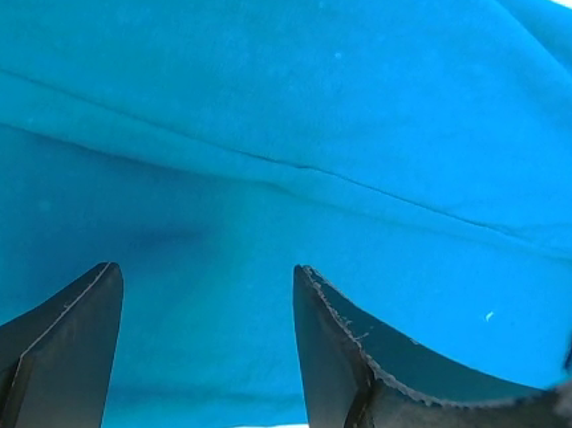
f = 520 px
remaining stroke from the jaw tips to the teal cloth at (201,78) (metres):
0.050
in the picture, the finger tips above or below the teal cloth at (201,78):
below
